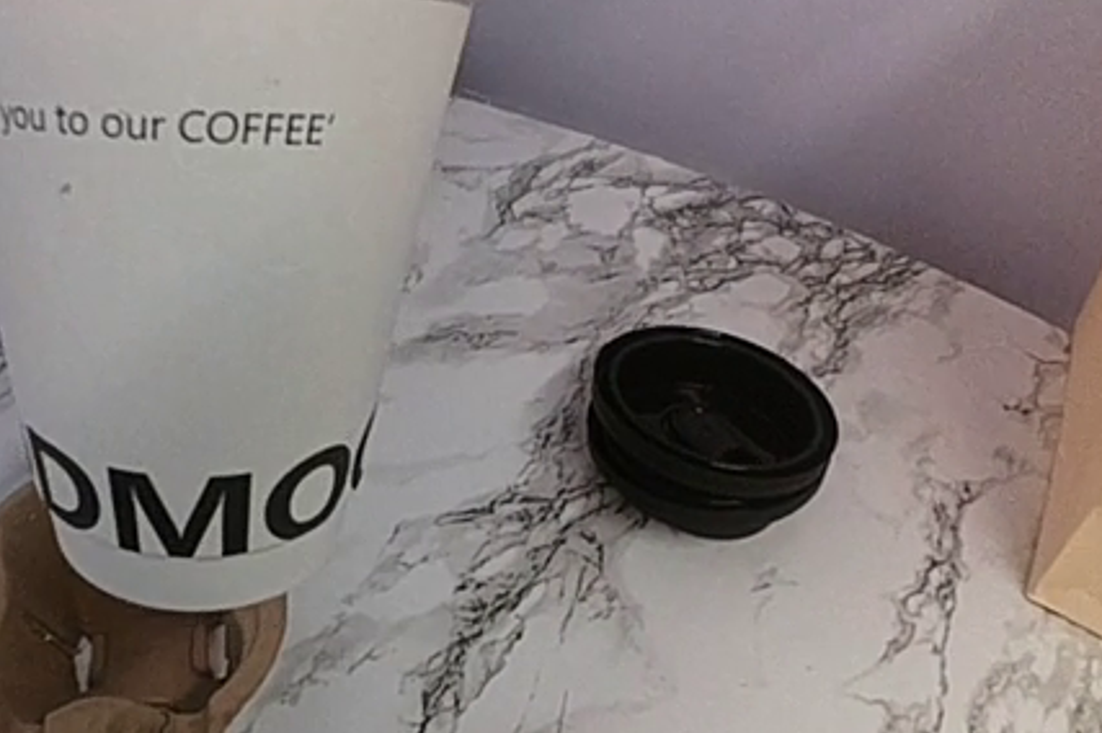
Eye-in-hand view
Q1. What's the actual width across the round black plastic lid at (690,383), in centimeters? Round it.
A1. About 9 centimeters across.

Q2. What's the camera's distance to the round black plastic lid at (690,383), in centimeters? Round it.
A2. 32 centimeters, roughly.

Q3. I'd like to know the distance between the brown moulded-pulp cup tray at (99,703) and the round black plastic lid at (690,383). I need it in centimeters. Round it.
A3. Somewhere around 24 centimeters.

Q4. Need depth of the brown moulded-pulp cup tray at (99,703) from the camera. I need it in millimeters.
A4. Its depth is about 216 millimeters.

